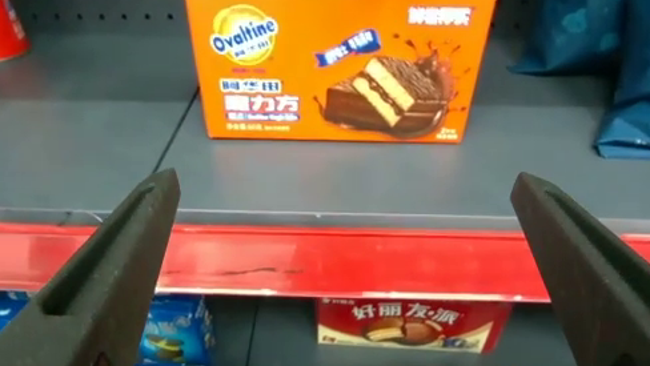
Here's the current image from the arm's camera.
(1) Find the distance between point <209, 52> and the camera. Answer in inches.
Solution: 11.1 in
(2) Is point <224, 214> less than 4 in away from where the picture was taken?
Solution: no
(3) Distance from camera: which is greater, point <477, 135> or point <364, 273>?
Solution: point <477, 135>
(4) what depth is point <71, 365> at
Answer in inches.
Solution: 2.5 in
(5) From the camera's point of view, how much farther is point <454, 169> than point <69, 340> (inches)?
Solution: 8.6 in
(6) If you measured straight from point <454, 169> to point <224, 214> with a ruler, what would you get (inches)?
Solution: 5.9 in
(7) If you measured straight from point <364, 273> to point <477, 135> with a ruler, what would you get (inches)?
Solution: 5.6 in
